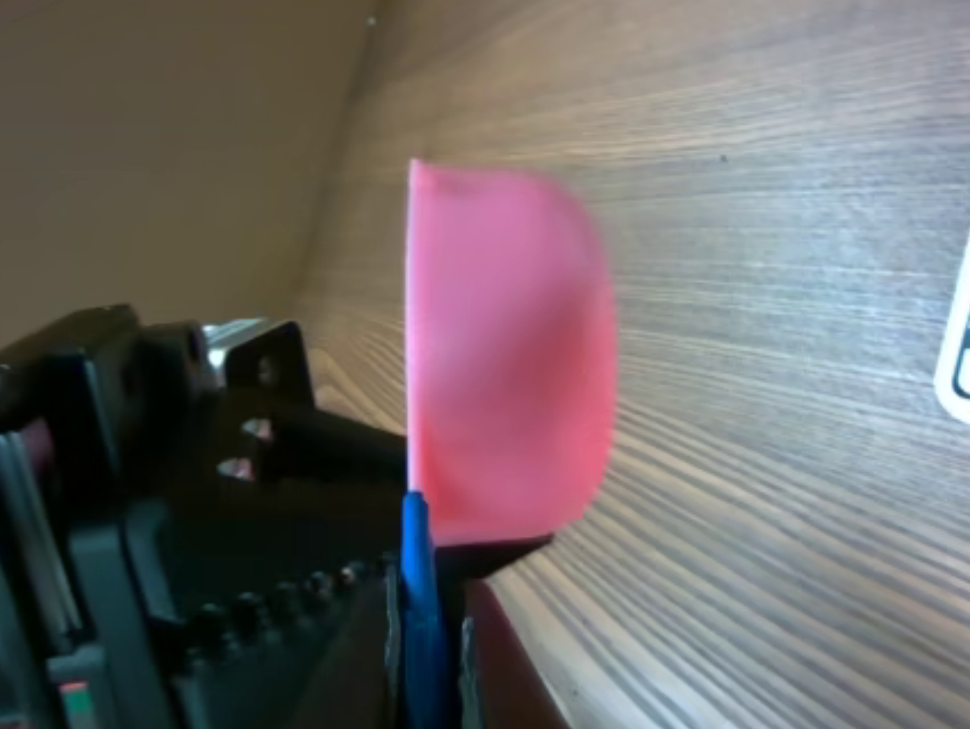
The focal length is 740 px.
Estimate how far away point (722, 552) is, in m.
0.286
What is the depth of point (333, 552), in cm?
13.4
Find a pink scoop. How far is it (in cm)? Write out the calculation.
Location: (511, 299)
Edge pixels: (511, 174), (511, 538)
Span in pixels = 538 - 174 = 364 px
Actual span ~ 6.5 cm
Depth = focal length * actual span / span in pixels = 740 * 6.5 / 364 = 13.2 cm
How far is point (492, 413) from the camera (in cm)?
12.1
